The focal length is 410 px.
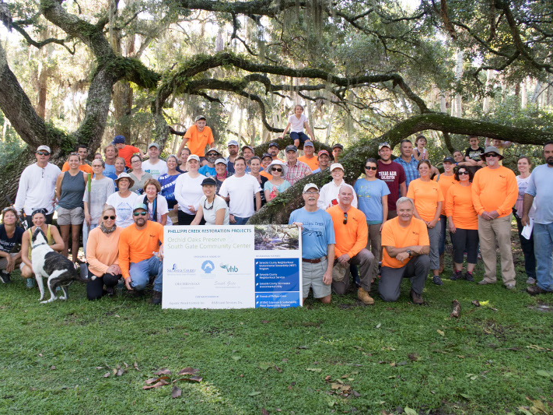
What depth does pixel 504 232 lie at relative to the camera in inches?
240

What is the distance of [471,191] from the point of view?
646cm

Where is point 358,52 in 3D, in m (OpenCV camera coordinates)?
(2.52, -4.77, 12.58)

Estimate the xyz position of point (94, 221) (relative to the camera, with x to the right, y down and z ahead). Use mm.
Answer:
(-2933, 225, 6645)

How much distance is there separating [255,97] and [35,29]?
5.79 metres

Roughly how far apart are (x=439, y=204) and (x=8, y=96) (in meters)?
8.10

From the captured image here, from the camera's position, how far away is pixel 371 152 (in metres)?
7.21

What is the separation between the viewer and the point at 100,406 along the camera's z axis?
3.01 m

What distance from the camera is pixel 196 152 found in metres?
8.60

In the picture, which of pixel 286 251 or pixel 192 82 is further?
pixel 192 82

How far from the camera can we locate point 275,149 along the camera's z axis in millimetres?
7833

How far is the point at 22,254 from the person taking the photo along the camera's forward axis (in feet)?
19.7

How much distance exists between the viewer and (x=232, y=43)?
11.7 metres

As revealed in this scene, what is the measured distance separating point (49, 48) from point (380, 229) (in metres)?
11.8

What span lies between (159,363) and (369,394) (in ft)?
6.02

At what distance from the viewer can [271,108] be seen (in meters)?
14.6

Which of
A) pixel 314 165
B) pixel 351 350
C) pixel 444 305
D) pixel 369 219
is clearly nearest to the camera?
pixel 351 350

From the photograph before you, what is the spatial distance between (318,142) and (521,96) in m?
28.4

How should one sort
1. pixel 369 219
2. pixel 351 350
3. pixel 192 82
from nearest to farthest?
pixel 351 350
pixel 369 219
pixel 192 82

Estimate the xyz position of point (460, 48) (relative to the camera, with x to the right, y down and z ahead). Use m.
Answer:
(4.49, -3.86, 9.89)

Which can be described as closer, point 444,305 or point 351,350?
point 351,350

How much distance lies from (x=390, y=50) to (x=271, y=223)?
24.6ft
